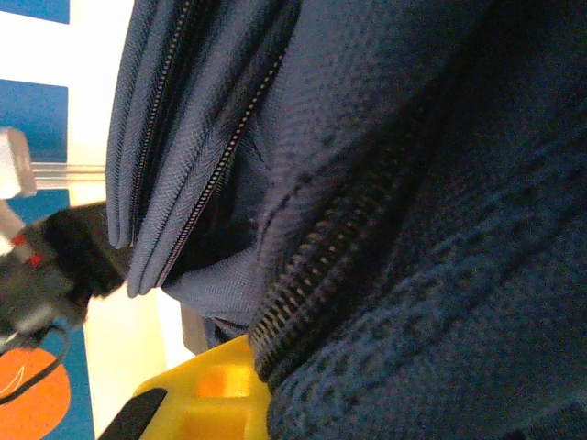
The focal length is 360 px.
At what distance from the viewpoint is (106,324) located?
0.716m

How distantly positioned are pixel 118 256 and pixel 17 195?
2.72 inches

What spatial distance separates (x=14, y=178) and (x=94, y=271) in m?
0.073

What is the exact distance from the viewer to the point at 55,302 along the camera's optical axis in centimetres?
21.5

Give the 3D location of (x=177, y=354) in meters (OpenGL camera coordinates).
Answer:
(-0.195, -0.229, -0.612)

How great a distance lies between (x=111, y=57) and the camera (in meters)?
0.537

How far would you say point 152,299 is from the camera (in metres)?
0.774

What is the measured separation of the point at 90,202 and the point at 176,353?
1.316 feet

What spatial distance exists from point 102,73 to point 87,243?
444 millimetres

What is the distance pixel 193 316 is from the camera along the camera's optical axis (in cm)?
45.6

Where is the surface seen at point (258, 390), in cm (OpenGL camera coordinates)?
(-0.6, -3.1, -6.5)

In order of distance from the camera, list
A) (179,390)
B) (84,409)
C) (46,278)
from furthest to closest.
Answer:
(84,409)
(46,278)
(179,390)

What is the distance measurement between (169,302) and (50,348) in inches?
9.72

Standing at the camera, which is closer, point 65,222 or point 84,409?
point 65,222

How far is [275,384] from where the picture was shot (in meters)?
0.064

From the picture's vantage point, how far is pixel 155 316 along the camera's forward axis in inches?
30.07

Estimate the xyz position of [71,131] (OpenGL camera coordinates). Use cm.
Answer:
(-41.3, 16.6, -66.8)

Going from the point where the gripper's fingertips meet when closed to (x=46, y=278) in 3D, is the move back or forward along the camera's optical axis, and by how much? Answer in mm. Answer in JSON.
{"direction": "forward", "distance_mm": 117}

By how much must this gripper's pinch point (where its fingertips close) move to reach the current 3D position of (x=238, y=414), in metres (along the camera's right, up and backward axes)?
(-0.010, 0.002, 0.035)

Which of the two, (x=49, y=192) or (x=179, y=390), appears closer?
(x=179, y=390)

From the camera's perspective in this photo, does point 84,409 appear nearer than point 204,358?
No

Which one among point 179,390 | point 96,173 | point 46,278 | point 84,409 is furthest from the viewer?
point 96,173

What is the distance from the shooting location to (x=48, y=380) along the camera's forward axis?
64.0 centimetres

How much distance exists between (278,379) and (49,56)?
0.618 meters

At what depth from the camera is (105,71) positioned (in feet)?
1.834

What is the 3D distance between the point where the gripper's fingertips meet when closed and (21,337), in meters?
0.219

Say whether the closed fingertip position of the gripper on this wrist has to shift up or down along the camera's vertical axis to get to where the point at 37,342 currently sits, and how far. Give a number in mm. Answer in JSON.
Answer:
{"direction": "down", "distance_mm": 48}
